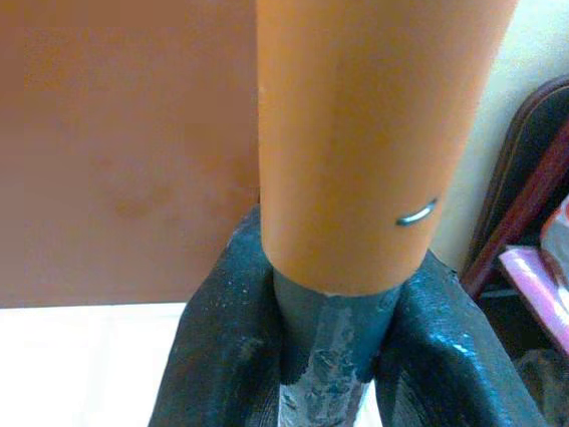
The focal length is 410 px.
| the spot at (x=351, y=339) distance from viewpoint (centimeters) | 6.5 |
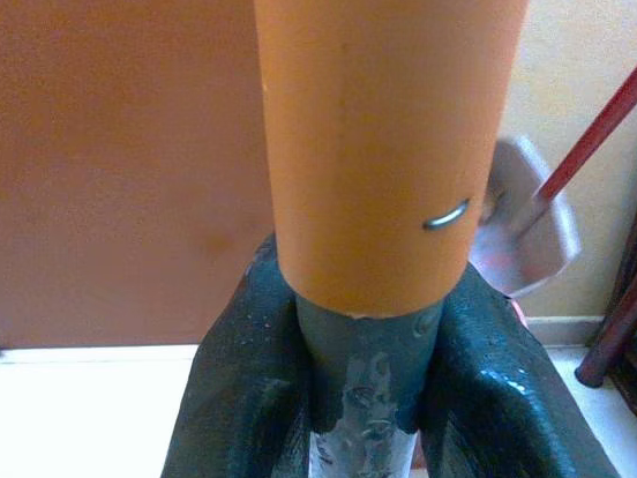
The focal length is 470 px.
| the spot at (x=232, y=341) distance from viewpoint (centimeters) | 6.4 |
